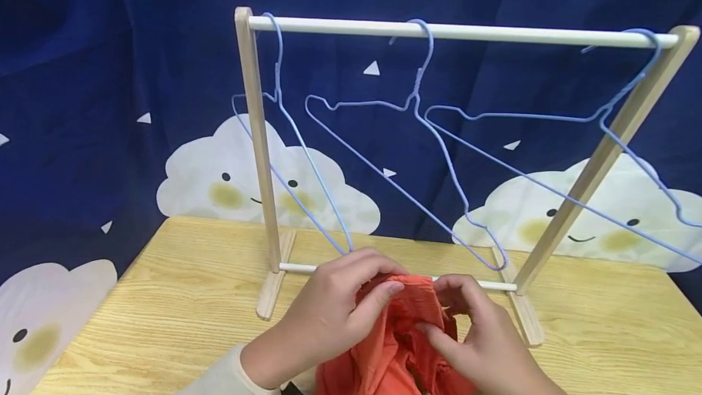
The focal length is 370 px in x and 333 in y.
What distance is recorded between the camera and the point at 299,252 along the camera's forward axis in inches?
27.71

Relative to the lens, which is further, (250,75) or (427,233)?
(427,233)

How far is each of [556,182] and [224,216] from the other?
0.621m

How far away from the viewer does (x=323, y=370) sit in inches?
19.04

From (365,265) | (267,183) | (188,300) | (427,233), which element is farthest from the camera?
(427,233)

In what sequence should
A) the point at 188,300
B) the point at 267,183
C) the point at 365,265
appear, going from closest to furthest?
the point at 365,265 → the point at 267,183 → the point at 188,300

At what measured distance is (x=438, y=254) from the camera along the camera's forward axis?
732mm

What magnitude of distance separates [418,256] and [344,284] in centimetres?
41.6

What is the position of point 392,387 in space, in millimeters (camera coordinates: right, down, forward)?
(49, 249, 430)

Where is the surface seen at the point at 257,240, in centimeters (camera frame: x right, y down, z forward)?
(-18.9, 9.7, 72.9)

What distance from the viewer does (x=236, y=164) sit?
68.9 cm

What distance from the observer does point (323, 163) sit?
0.662 meters

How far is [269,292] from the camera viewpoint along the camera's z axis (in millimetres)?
600

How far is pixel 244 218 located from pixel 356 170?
0.893 ft

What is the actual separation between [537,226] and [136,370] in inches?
27.76

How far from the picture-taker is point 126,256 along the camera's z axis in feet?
2.033

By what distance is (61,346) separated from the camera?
488mm

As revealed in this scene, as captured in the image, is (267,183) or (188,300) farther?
(188,300)

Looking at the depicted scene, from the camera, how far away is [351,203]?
713 millimetres

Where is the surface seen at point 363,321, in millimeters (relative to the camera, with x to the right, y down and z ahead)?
(11, 129, 340)

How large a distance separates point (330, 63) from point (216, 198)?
0.370m

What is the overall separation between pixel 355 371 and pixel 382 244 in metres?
0.322

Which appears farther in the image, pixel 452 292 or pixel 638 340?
pixel 638 340
